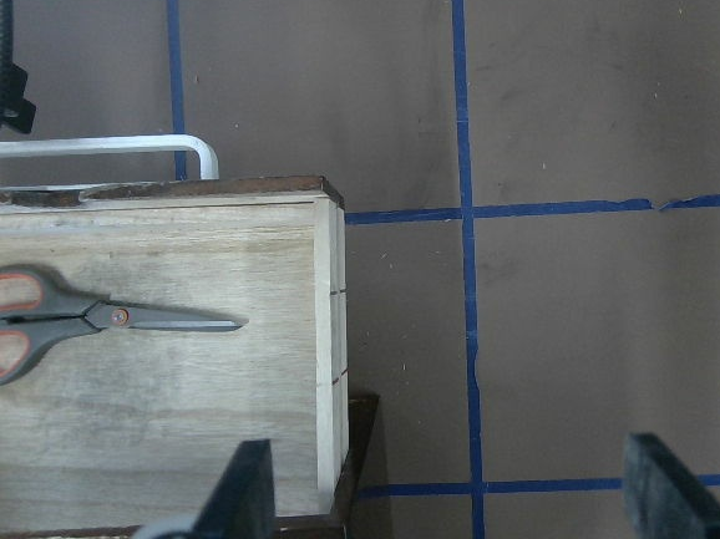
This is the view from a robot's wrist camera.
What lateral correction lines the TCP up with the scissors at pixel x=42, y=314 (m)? 0.250 m to the left
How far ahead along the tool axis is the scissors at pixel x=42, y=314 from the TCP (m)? about 0.217 m
